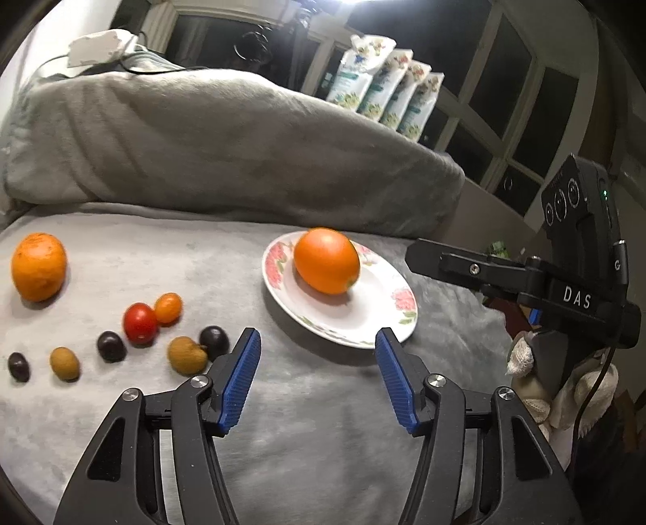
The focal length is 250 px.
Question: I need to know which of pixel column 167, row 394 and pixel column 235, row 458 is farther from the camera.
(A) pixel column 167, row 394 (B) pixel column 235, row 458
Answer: (B) pixel column 235, row 458

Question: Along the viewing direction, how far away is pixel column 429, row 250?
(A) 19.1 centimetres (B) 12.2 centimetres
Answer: (B) 12.2 centimetres

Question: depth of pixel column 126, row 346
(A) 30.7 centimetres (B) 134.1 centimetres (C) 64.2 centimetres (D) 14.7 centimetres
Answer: (D) 14.7 centimetres

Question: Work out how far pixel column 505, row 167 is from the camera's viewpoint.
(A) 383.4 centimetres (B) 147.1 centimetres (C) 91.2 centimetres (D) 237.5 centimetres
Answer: (B) 147.1 centimetres

